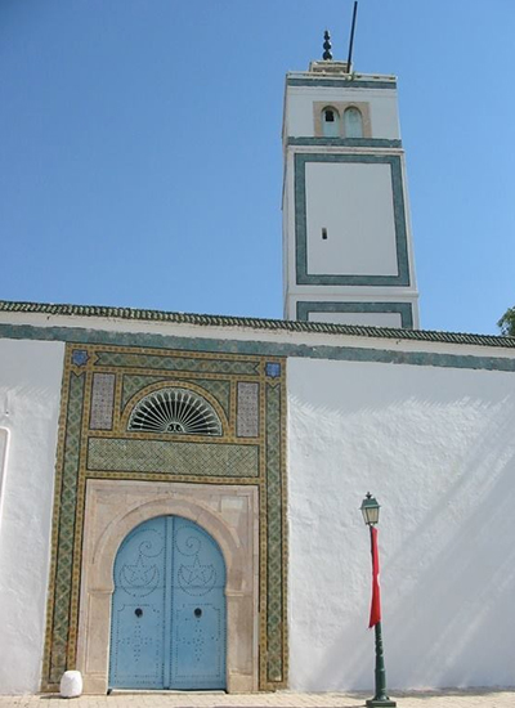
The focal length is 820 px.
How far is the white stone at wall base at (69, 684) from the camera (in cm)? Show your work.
Edge pixels: (70, 670), (70, 698)
Real size ≈ 24.0 cm
Size in the image = 698 − 670 = 28 px
Distance = focal length × real size ÷ size in the image = 820 × 24.0 ÷ 28 = 702.9 cm
